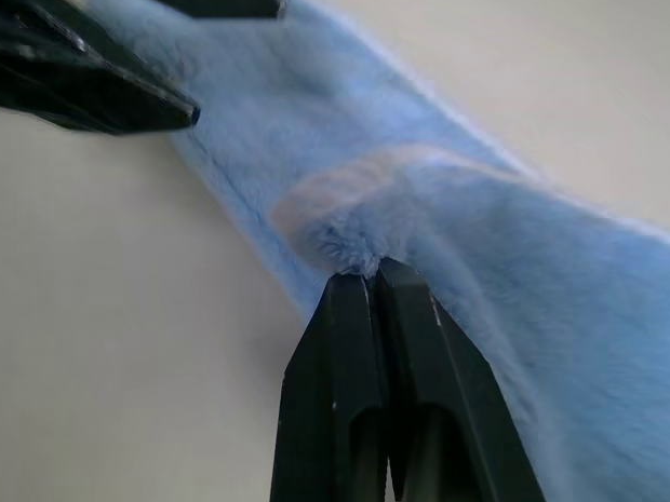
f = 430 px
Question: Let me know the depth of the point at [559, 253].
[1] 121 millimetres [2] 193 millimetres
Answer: 1

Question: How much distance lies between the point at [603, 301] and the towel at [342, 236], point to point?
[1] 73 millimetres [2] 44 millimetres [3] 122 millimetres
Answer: 1

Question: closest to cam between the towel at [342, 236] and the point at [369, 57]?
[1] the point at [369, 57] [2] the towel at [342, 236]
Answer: 2

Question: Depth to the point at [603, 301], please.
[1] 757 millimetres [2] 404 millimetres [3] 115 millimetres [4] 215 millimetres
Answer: 3

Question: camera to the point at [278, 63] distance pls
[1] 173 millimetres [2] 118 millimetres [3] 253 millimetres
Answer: 1

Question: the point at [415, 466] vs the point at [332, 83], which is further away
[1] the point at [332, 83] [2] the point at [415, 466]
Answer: 1

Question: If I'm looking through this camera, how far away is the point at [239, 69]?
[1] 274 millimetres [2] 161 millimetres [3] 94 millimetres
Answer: 2

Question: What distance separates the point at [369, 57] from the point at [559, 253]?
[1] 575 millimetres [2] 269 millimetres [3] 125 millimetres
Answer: 3

